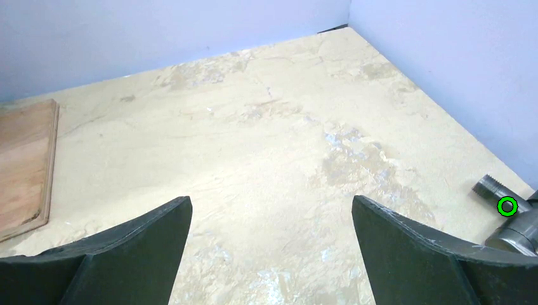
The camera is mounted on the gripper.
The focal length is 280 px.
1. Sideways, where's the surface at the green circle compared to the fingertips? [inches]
8.2 inches right
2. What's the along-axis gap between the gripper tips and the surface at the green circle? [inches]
1.9 inches
